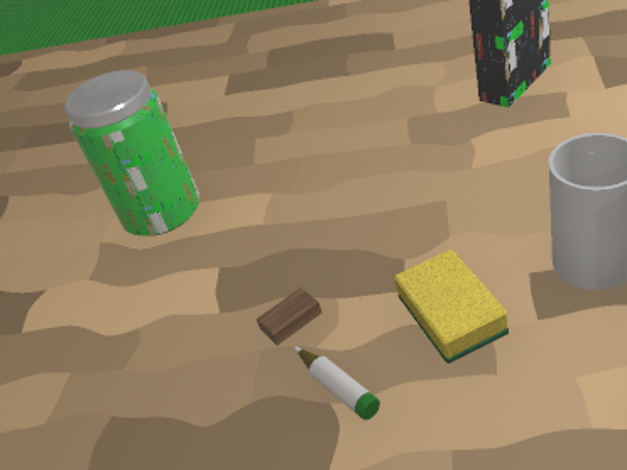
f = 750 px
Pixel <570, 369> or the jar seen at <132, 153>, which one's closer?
pixel <570, 369>
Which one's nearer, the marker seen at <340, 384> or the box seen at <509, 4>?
the marker
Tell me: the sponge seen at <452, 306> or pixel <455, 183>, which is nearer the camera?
the sponge seen at <452, 306>
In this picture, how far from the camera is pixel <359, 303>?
63.5cm
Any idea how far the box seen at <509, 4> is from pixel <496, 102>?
11.2cm
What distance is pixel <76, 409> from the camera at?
62.2cm
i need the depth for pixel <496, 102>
80.0cm
